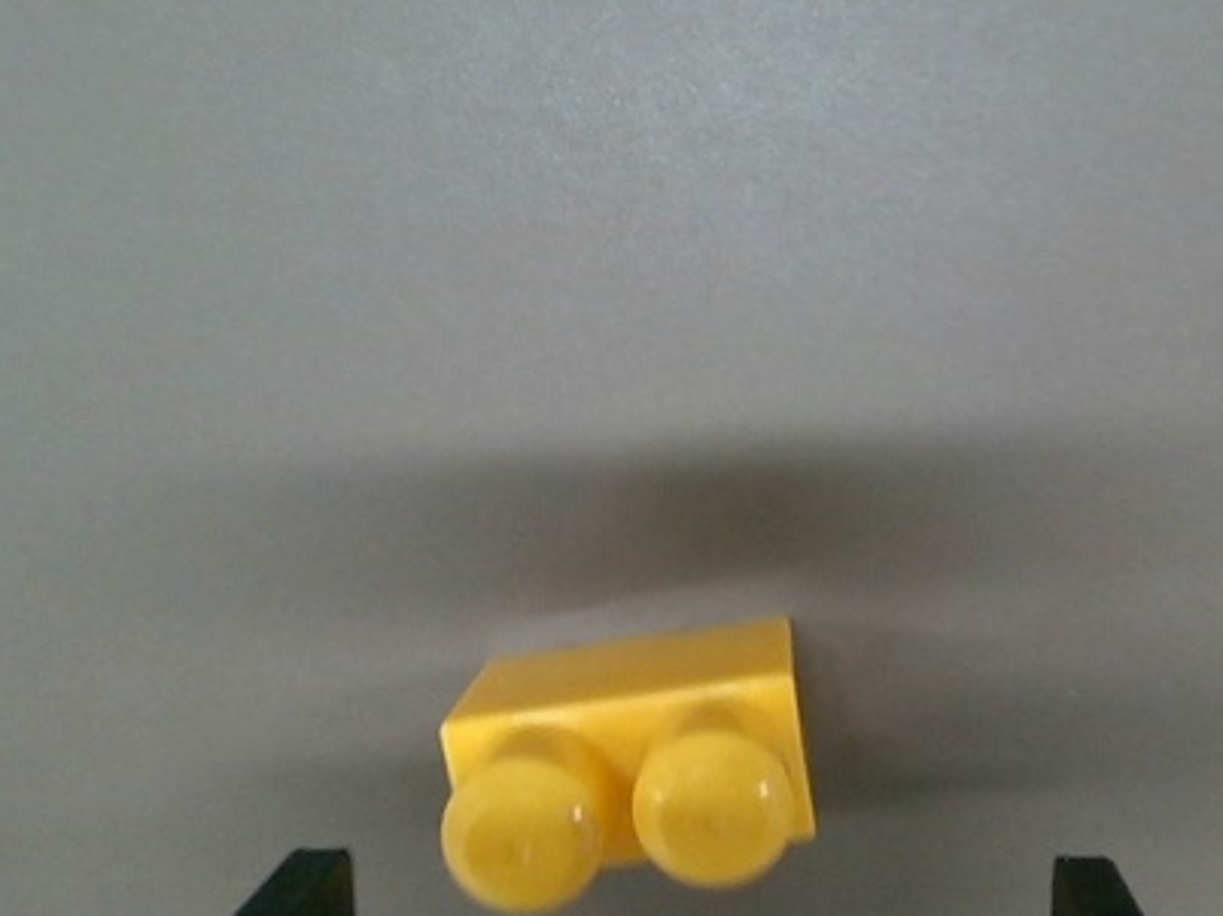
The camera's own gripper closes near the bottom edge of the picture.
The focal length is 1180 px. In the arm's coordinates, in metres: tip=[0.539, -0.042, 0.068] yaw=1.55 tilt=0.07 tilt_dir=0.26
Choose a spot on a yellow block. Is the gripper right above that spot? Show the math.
Yellow block: at (628, 771)
Going straight down, the gripper lands at: (716, 785)
Gap right in the image ≈ -0.017 m
Gap up in the image ≈ -0.004 m
Image right, in the arm's axes = (cos(yaw), sin(yaw)) = (cos(1.55), sin(1.55)) = (0.021, 1.000)
Image up, in the arm's axes = (-sin(yaw), cos(yaw)) = (-1.000, 0.021)
Move = gap right × image right + gap up × image up = -0.017 × (0.021, 1.000) + (-0.004) × (-1.000, 0.021) = (0.004, -0.017) m
Goal = tip + move = (0.539, -0.042) + (0.004, -0.017) = (0.543, -0.059) m
Length of the move = √(0.004² + (-0.017)²) = 0.017 m
Lined up (within 0.02 m)? 0.017 < 0.02, so yes
